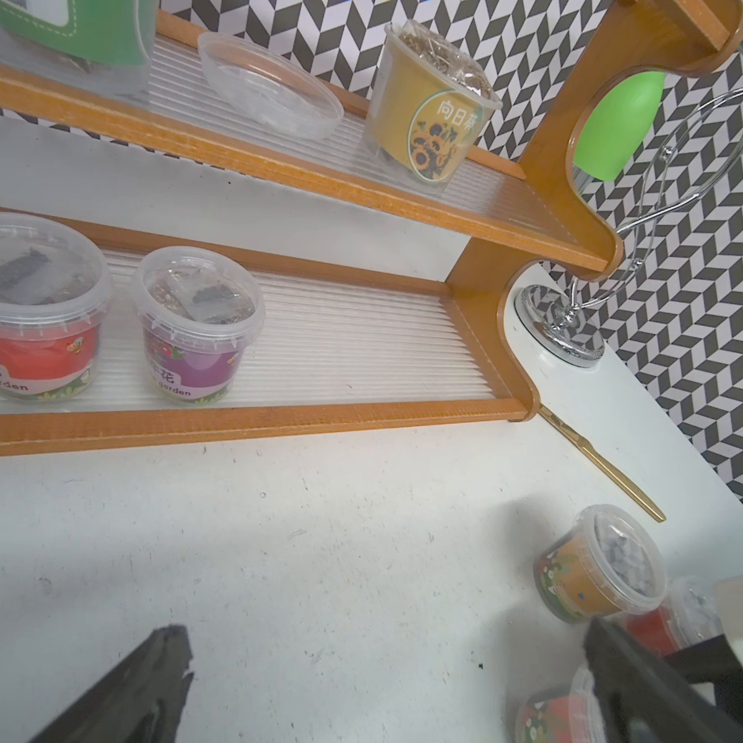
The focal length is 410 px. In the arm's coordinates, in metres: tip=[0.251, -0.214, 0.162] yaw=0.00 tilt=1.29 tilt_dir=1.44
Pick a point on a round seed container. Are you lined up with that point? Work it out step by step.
Round seed container: pixel (600, 571)
Going straight down, the gripper lands at: (236, 741)
Error right in the picture: about 0.207 m
Error up in the picture: about 0.089 m
Picture right, in the arm's axes = (cos(yaw), sin(yaw)) = (cos(0.00), sin(0.00)) = (1.000, 0.000)
Picture up, in the arm's axes = (-sin(yaw), cos(yaw)) = (0.000, 1.000)
Move = error right * picture right + error up * picture up = 0.207 * (1.000, 0.000) + 0.089 * (0.000, 1.000) = (0.207, 0.089) m
New position = tip + move = (0.251, -0.214) + (0.207, 0.089) = (0.458, -0.125) m
Distance to move = sqrt(0.207^2 + 0.089^2) = 0.225 m
Lined up (within 0.02 m)? 0.225 >= 0.02, so no
